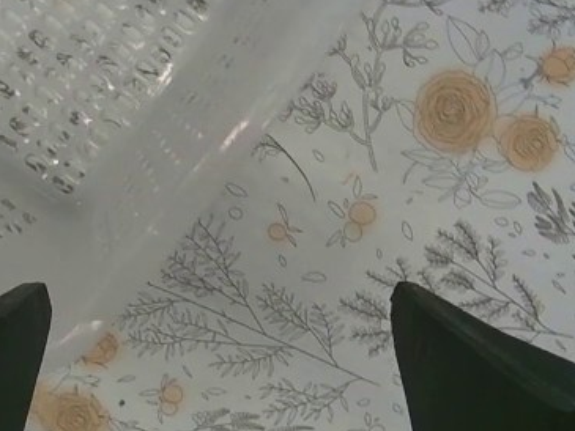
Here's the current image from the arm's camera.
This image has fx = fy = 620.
The white basket located at (35, 40) is at a depth of 0.28 m.
The point at (389, 331) and the white basket located at (35, 40) sit about 0.22 m from each other.
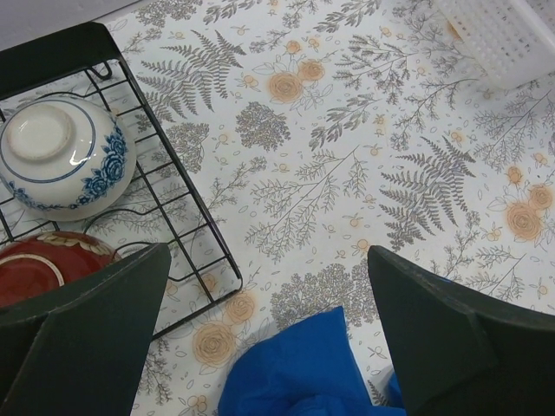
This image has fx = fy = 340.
The red dish located at (39, 264) is at a depth of 0.24 m.
The blue-and-white bowl located at (65, 155) and the point at (168, 106) sit about 0.14 m from each other.
